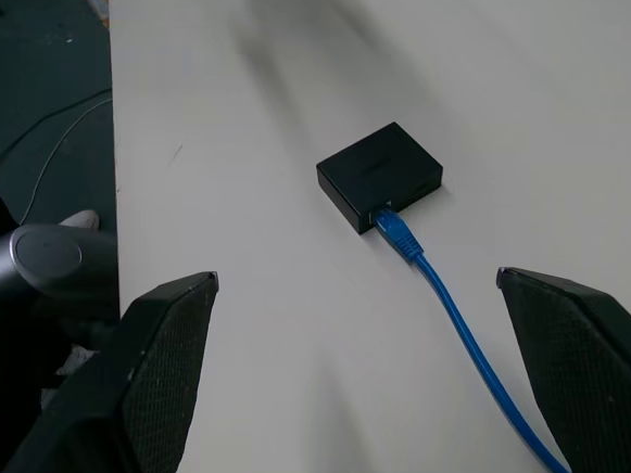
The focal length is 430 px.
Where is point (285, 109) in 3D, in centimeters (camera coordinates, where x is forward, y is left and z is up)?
(29.2, 2.1, 8.6)

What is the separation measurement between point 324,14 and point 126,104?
0.169 m

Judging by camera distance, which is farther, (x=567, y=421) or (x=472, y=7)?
(x=472, y=7)

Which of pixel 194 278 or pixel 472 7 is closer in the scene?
pixel 194 278

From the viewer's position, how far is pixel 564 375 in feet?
0.247

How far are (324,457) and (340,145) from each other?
0.174 metres

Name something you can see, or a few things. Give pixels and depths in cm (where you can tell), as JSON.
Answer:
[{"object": "box", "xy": [380, 171], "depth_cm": 23.3}, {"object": "cable", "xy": [469, 343]}]

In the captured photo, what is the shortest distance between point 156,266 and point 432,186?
0.530 feet

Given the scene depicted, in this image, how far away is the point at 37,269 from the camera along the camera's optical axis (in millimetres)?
357

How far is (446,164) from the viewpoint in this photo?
247 mm

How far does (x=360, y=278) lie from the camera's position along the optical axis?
0.218m

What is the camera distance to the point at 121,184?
0.934ft

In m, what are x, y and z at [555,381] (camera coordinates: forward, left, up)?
(0.078, -0.044, -0.027)

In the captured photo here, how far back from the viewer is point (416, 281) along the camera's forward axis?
0.212m

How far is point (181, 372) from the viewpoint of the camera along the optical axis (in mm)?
76

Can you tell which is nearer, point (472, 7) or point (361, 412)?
point (361, 412)

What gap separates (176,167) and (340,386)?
0.178m

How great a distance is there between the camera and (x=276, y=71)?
31.3 centimetres
